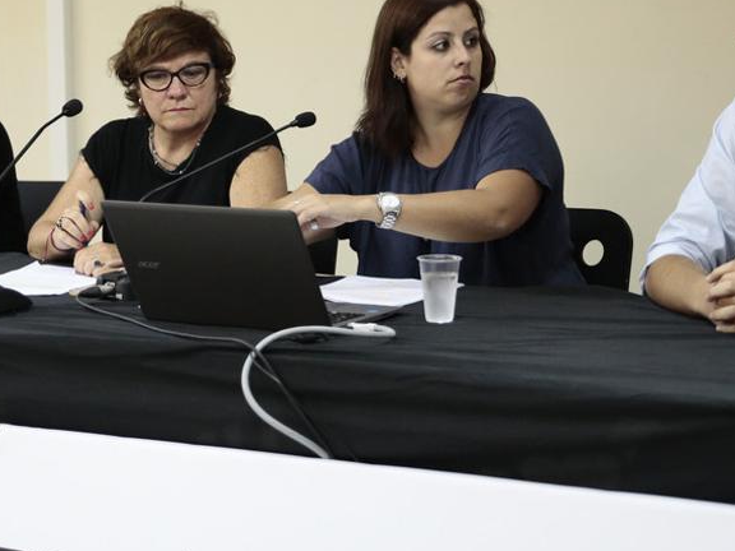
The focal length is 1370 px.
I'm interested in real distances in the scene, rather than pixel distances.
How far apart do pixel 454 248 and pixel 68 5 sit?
2382mm

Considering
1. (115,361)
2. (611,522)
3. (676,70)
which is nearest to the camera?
(611,522)

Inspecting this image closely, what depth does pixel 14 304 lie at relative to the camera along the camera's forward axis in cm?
203

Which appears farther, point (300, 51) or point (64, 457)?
point (300, 51)

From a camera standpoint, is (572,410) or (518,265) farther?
(518,265)

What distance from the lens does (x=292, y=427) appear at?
68.0 inches

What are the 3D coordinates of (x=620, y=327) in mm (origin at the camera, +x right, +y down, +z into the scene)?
(350, 71, 1901)

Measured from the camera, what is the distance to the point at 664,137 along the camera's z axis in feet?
12.5

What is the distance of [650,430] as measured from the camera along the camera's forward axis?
1536 mm

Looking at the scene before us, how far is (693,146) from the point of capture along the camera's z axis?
377 cm

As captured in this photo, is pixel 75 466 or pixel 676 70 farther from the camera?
pixel 676 70

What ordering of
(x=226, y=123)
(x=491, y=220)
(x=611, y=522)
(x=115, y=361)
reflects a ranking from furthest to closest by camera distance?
(x=226, y=123), (x=491, y=220), (x=115, y=361), (x=611, y=522)

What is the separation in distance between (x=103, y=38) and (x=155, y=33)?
1819mm

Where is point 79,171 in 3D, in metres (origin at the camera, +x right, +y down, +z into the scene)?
(-0.62, -0.22, 2.93)

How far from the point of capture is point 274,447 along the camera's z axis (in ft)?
5.76

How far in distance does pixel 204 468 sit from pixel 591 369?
18.7 inches

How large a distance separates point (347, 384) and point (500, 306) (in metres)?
0.46

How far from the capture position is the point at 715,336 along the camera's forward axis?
1831 millimetres

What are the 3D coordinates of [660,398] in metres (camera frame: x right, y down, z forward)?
(0.32, 0.14, 1.52)

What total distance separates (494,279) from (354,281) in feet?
1.10

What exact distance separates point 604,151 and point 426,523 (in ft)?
8.32

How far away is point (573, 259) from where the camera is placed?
2627 millimetres

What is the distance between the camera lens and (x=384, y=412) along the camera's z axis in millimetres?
1676
